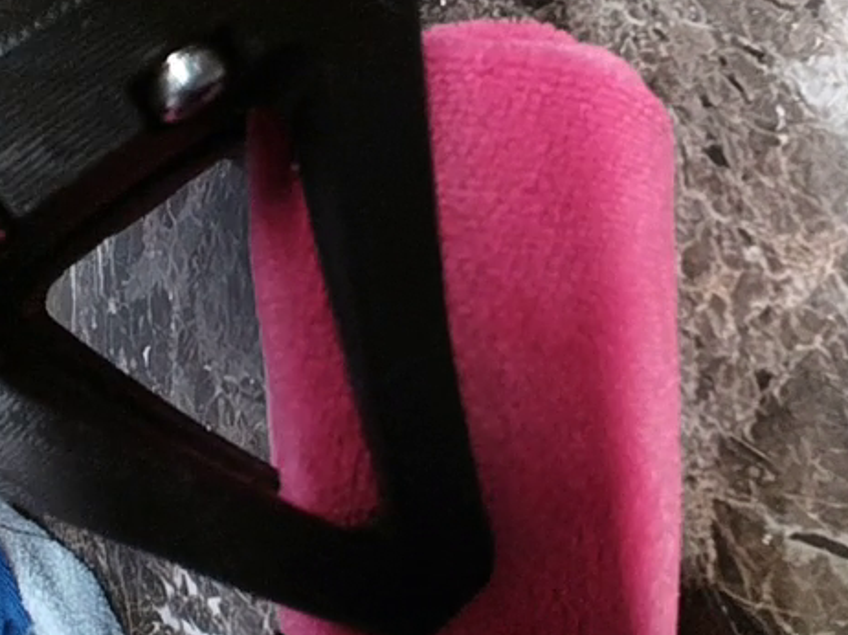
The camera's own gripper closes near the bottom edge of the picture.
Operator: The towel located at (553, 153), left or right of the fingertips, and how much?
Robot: 3 mm right
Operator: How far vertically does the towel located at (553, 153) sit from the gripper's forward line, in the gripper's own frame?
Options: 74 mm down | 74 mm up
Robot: 74 mm up
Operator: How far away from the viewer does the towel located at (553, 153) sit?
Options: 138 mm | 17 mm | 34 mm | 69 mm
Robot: 69 mm
